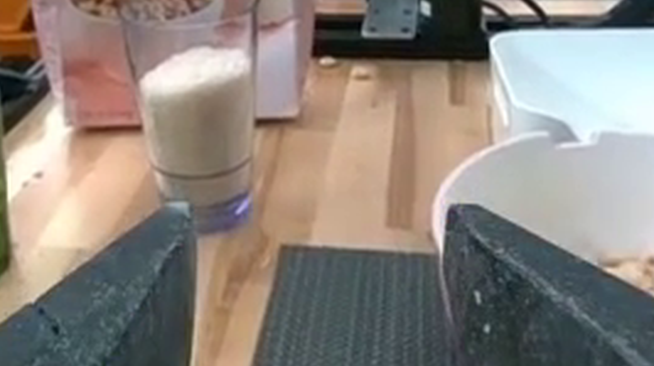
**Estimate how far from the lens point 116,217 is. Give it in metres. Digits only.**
0.530

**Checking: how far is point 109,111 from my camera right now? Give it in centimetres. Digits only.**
62.3

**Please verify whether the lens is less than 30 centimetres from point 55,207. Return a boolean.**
false

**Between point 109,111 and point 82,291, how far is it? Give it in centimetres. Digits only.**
57.1

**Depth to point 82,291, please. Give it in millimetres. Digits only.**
76

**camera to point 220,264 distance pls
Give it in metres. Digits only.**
0.486

